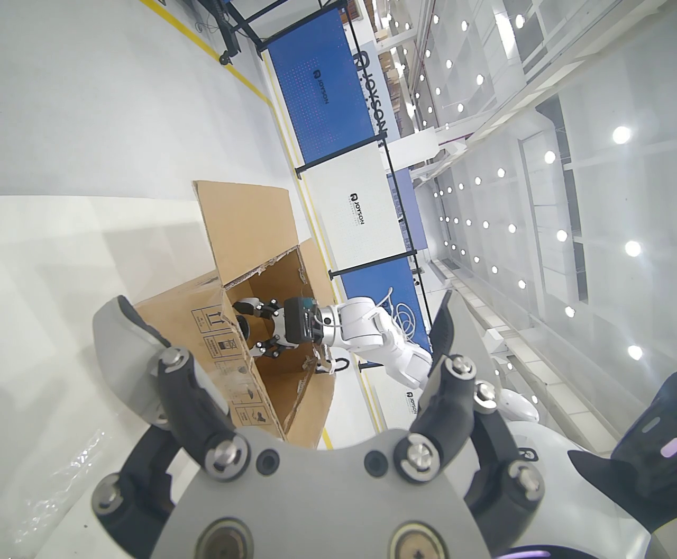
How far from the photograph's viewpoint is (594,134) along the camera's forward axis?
3347mm

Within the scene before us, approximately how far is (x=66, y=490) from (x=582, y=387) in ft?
22.674

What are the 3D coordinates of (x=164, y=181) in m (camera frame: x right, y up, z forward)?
(-0.798, 0.516, 1.241)

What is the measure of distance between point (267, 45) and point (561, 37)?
13.190 ft

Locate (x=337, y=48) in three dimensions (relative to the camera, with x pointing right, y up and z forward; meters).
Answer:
(0.152, 2.638, 2.717)

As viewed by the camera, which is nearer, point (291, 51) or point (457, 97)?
point (291, 51)

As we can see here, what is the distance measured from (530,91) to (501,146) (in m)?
1.617

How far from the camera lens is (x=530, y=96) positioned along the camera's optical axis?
3798 millimetres

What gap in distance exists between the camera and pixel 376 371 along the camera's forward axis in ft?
12.420

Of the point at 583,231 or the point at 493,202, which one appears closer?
the point at 583,231

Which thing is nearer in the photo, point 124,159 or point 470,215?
point 124,159

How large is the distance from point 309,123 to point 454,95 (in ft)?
15.984

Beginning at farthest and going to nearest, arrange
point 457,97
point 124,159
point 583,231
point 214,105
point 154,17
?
point 457,97, point 583,231, point 214,105, point 154,17, point 124,159

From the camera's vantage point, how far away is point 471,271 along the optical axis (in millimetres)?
7068

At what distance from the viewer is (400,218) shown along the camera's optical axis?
10.114ft

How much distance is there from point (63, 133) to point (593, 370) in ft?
22.991

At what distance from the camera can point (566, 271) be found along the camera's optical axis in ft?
14.725

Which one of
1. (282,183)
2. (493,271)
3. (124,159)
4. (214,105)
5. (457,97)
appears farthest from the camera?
(493,271)

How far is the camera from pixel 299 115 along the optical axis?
9.945 feet

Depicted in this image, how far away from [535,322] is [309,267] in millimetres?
6893

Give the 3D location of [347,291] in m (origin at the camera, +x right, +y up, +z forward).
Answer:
(0.334, -0.102, 3.538)

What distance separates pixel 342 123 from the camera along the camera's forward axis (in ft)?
9.556

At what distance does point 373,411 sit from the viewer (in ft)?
12.764
